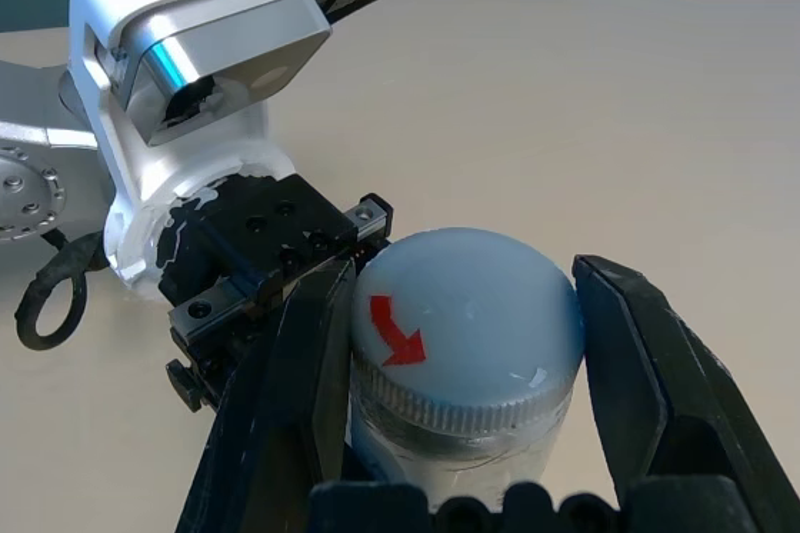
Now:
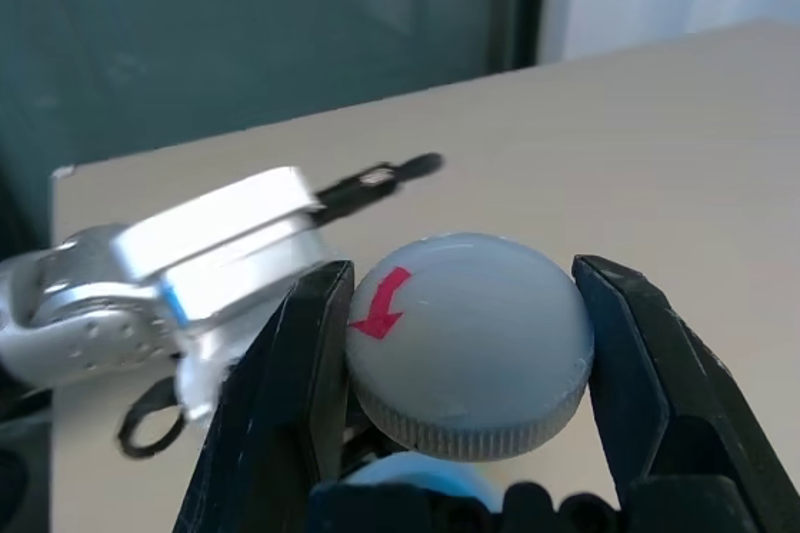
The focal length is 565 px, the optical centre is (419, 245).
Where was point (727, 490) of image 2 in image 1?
on the gripper
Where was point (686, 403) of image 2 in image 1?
on the gripper
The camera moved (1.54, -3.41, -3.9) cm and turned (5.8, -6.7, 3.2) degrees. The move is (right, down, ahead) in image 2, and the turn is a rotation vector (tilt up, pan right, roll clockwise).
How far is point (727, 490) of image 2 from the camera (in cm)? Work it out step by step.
In image 1: it moves with the camera, so can't triangulate
Depth by eye ≈ 6.4 cm
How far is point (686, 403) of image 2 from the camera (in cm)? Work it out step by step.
In image 1: it moves with the camera, so can't triangulate
Depth by eye ≈ 8.3 cm
